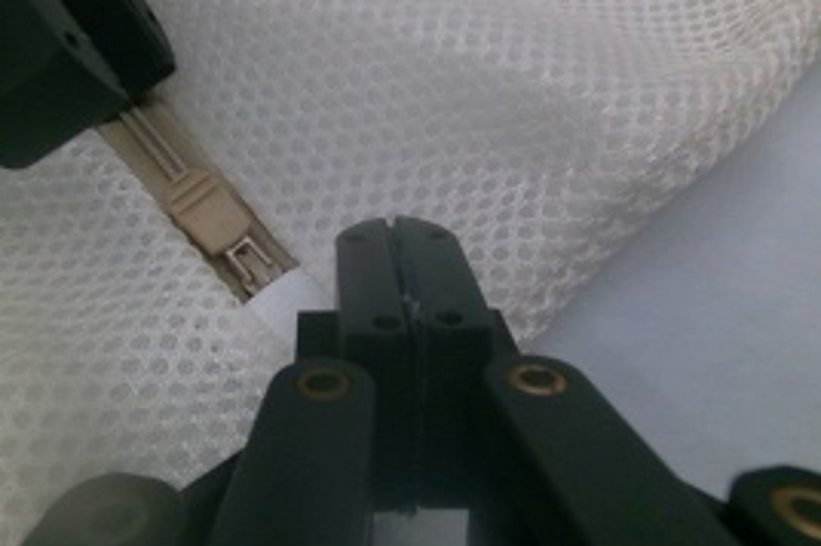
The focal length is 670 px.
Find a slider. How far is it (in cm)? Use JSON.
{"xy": [212, 213], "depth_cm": 10.1}
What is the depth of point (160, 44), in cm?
13.0
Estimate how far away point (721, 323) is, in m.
0.120
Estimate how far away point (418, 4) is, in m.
0.133
